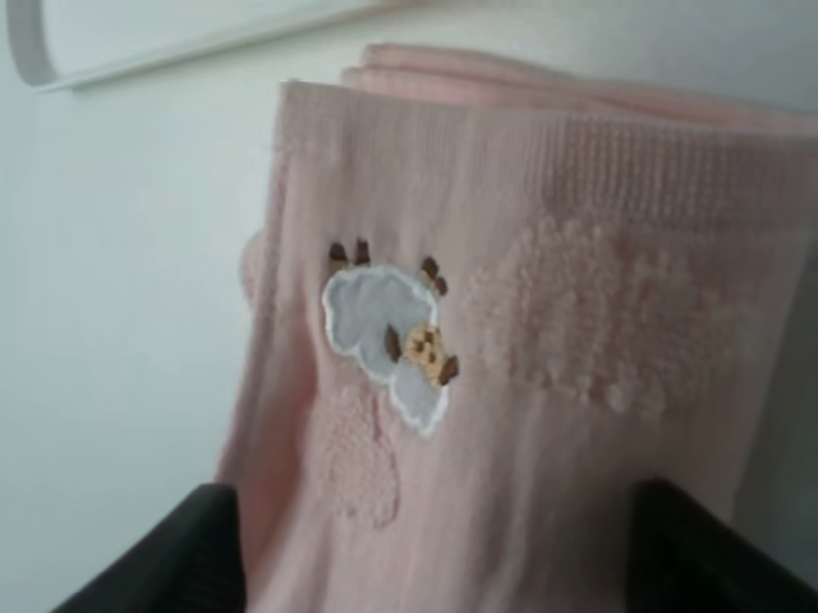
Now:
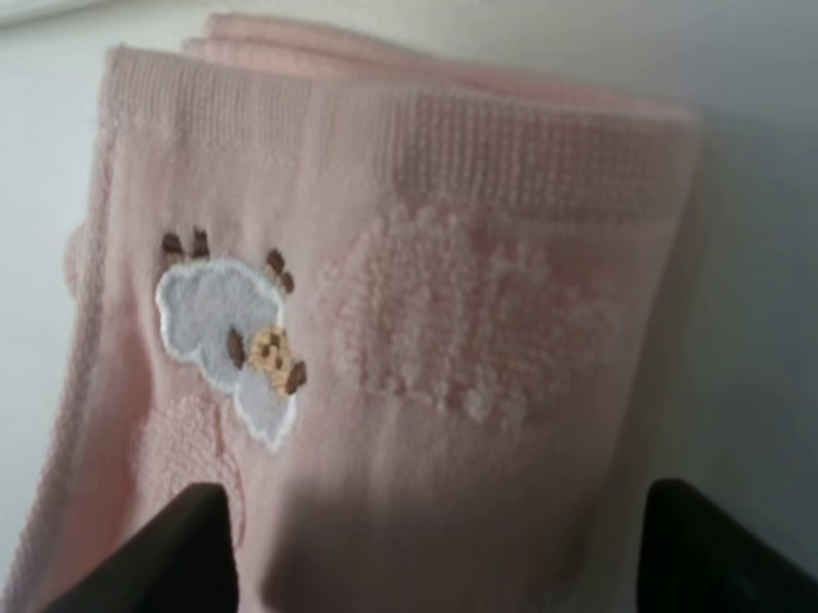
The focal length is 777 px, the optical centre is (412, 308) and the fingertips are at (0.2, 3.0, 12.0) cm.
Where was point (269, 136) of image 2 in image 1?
[425, 157]
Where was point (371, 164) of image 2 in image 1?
[522, 181]
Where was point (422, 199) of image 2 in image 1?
[569, 213]
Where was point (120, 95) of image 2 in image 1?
[294, 123]
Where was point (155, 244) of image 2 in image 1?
[323, 252]
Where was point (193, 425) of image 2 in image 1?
[353, 412]
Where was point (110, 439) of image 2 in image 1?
[281, 422]
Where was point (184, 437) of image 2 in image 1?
[345, 422]
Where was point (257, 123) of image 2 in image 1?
[415, 146]
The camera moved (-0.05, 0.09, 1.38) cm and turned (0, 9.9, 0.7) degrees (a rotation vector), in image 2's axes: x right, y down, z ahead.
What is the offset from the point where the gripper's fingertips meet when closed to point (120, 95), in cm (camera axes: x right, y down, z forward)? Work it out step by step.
Same point in image 1: (294, 123)
Lens distortion: small, but the shift is too small to rely on once the turn is undone
Depth ~ 13.4 cm
Right of the camera = (x - centre x) * depth / focal length = (120 - 412) * 13.4 / 777 = -5.0 cm
Down from the camera = (y - centre y) * depth / focal length = (95 - 308) * 13.4 / 777 = -3.7 cm
From the fingertips = (right, down, depth) - fingertips = (-5.0, -3.7, 13.4) - (0.2, 3.0, 12.0) = (-5.2, -6.7, 1.4) cm
Between the fingers? no
